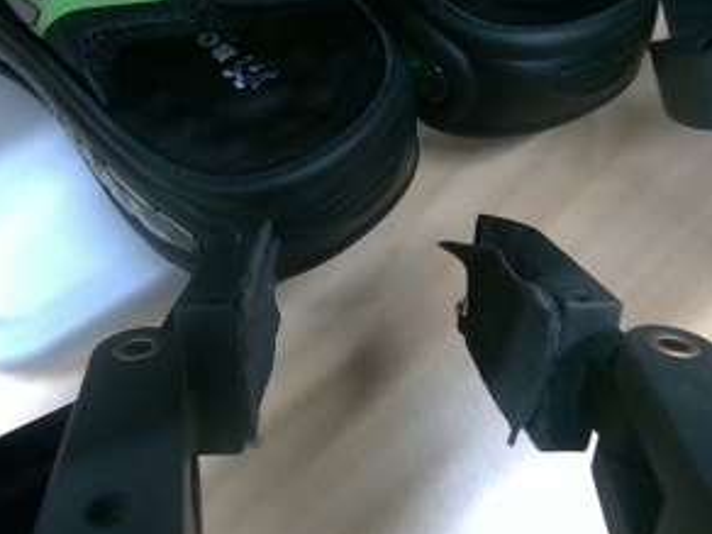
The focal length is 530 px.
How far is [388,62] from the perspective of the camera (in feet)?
0.324

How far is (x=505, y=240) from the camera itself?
92mm

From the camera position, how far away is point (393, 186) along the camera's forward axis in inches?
4.06

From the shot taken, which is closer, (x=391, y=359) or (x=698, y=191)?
(x=391, y=359)

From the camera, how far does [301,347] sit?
0.133m

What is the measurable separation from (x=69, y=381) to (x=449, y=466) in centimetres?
9.4

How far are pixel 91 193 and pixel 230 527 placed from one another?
0.090m

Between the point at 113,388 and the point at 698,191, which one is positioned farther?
the point at 698,191

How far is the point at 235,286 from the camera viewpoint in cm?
7.6

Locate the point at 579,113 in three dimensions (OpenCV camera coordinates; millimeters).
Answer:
(55, -38, 133)

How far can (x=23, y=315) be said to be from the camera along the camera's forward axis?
124 millimetres

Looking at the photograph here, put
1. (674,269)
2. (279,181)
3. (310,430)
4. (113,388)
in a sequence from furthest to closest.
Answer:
(674,269), (310,430), (279,181), (113,388)

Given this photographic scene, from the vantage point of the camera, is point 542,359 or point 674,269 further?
point 674,269

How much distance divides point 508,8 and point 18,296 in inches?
5.22

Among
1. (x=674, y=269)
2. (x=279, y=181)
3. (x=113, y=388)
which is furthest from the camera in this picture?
(x=674, y=269)

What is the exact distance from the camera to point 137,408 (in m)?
0.060

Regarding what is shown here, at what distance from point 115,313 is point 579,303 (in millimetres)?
105

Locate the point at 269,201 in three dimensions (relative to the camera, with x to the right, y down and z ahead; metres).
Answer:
(-0.015, -0.011, 0.090)

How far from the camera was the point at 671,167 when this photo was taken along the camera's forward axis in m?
0.160

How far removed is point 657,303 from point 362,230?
3.61 inches

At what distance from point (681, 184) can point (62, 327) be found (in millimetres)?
173

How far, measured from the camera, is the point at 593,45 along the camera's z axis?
118 mm

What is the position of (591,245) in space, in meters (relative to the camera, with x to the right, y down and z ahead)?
(0.065, -0.006, 0.149)
